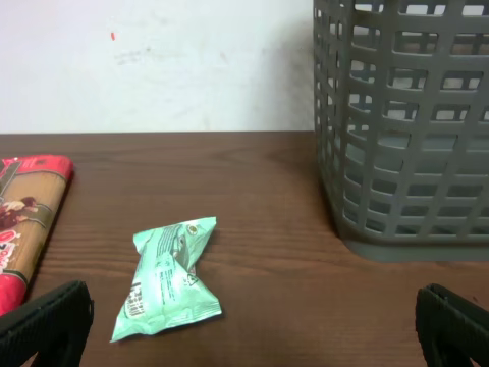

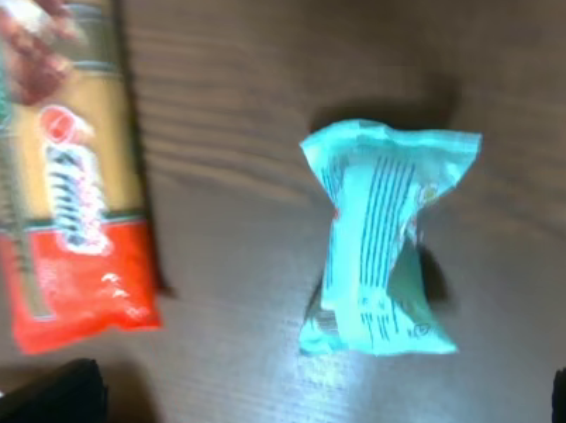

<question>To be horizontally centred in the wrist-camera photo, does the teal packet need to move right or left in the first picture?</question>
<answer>right</answer>
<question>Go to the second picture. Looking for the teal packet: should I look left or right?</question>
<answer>right</answer>
